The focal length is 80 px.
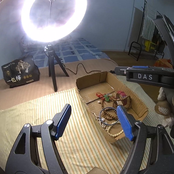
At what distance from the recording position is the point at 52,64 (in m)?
0.319

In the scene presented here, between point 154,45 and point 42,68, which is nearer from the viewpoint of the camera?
point 42,68

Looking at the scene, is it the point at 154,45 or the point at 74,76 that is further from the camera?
the point at 154,45

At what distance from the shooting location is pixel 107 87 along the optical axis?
1.227 feet

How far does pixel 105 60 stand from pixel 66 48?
0.492 metres

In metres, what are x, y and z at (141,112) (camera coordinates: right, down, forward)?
(0.200, 0.098, 0.246)

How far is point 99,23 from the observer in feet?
4.174

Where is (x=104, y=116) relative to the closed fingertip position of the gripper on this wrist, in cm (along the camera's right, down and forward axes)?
(4.8, 7.0, 13.2)

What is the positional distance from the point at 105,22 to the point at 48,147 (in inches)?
73.39

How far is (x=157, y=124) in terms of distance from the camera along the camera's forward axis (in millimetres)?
227

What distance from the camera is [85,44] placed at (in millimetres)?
976

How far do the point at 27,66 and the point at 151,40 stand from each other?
2.372m

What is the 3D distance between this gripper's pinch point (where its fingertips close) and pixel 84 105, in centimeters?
15.3

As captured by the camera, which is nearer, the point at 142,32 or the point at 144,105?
the point at 144,105

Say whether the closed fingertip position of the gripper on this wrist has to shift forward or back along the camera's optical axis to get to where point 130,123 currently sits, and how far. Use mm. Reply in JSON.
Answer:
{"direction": "back", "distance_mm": 59}

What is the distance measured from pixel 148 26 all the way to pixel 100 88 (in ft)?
6.513

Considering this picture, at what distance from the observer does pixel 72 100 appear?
0.320 meters

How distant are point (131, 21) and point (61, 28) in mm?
2066

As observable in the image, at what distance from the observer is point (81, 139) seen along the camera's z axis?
214 millimetres

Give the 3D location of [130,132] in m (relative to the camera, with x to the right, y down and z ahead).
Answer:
(0.041, 0.045, 0.063)

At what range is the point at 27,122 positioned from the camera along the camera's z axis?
23.0cm

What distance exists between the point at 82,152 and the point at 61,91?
0.258m

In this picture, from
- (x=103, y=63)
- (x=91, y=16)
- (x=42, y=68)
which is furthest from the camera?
(x=91, y=16)

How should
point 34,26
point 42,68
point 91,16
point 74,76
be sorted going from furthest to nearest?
point 91,16 → point 42,68 → point 74,76 → point 34,26

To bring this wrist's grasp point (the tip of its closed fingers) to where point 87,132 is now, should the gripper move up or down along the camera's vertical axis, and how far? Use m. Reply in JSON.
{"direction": "down", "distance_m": 0.112}

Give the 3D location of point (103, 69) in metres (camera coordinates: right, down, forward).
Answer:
(0.101, -0.110, 0.505)

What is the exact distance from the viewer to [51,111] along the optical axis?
10.97 inches
